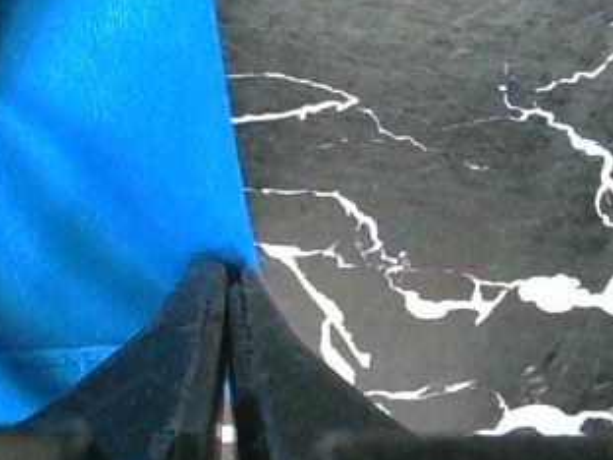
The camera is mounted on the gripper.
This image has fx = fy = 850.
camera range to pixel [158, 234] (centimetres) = 15.1
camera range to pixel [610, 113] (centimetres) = 15.9
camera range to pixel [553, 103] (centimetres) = 15.6
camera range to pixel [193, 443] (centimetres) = 8.0
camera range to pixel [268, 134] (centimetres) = 15.0
